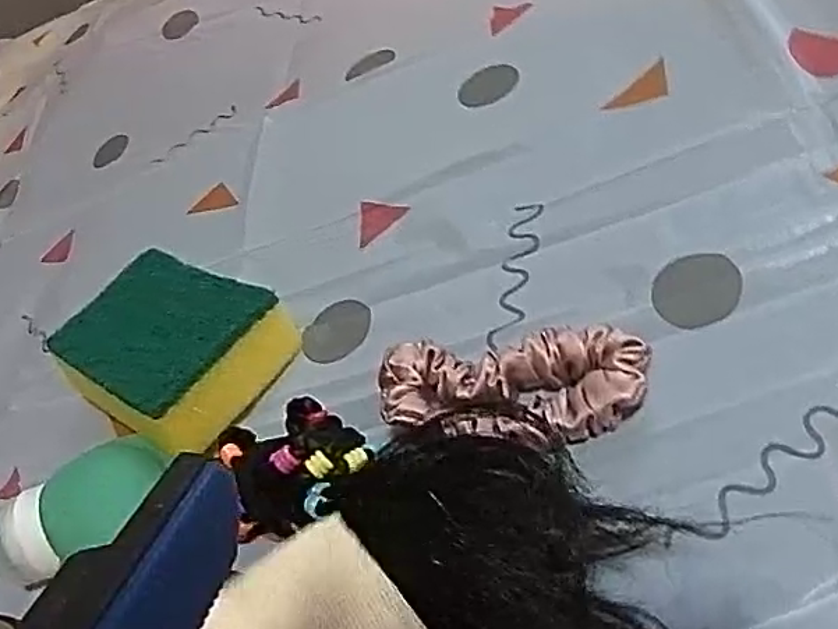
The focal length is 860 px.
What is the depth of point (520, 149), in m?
0.361
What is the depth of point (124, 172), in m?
0.494
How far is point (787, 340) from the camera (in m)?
0.254
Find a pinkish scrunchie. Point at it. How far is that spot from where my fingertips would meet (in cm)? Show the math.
Where the fingertips would meet: pixel (547, 461), depth ≈ 12.9 cm
Pinkish scrunchie: pixel (582, 380), depth ≈ 25.7 cm
Ahead = object depth - fingertip depth = 25.7 - 12.9 = 12.8 cm
Right of the fingertips ≈ 1.1 cm
Down from the fingertips ≈ 1.0 cm
Straight-line distance = √(ahead² + right² + down²) = √(12.8² + 1.1² + 1.0²) = 12.9 cm
